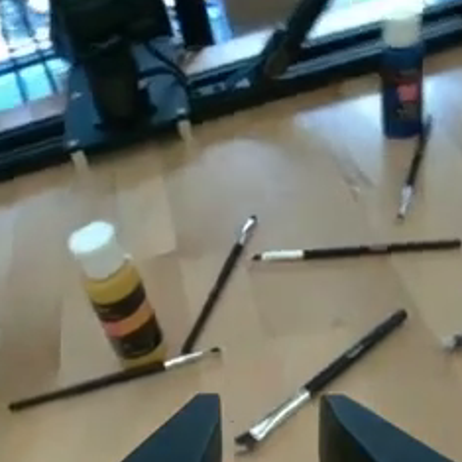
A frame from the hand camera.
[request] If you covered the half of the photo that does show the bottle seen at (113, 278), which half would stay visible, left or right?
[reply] right
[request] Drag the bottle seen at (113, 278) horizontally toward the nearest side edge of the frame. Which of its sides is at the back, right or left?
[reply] right
